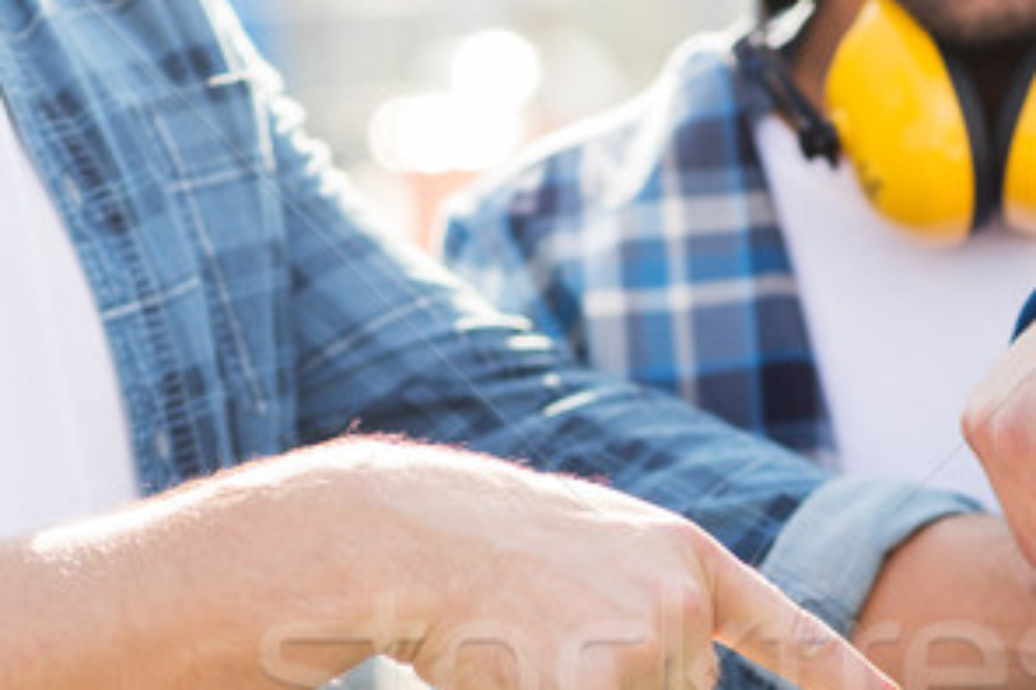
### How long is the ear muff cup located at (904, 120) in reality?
roughly 0.3 ft

